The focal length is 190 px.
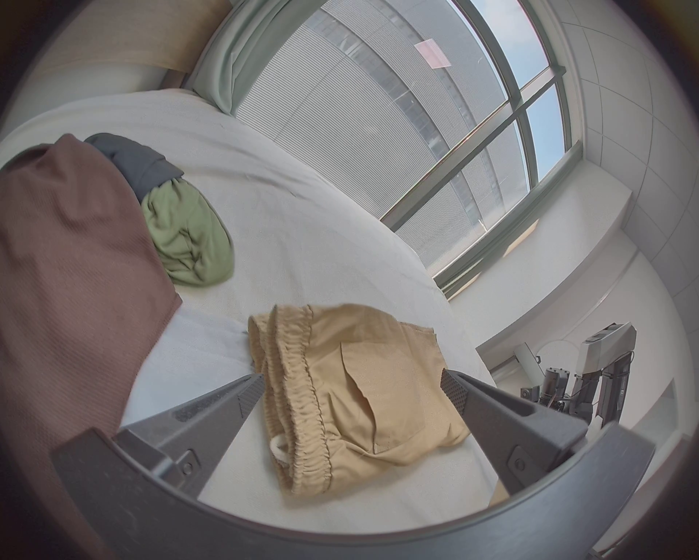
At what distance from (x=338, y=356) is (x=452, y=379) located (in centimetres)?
12.9

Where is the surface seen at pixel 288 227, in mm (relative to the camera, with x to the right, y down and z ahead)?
(-117, -102, 346)

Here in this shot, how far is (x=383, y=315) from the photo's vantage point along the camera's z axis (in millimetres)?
271

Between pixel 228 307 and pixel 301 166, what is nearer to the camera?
pixel 228 307

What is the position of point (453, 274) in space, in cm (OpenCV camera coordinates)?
(113.4, -6.8, 188.6)

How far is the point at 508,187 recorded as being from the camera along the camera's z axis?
1.401 m

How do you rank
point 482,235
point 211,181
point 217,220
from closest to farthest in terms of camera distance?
point 217,220
point 211,181
point 482,235

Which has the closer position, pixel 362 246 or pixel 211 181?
pixel 211 181

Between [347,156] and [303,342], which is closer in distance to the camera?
[303,342]

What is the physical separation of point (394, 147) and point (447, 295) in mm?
1641

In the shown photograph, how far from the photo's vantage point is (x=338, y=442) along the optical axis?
0.390 ft

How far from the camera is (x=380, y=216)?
148.0cm

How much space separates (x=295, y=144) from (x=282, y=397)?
1192 millimetres

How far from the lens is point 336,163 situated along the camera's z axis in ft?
3.512

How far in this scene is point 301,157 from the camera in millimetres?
971

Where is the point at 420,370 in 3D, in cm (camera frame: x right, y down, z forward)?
(13.4, 16.8, 32.2)

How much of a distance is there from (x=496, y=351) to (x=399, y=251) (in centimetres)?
191.6

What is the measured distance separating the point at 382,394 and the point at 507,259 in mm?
2261

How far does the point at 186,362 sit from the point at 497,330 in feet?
7.246

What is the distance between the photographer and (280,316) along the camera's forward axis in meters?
0.142

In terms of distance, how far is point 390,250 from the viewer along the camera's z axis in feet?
2.906

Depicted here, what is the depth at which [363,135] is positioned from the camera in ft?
3.207

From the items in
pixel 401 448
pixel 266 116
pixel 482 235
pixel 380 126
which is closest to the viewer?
pixel 401 448
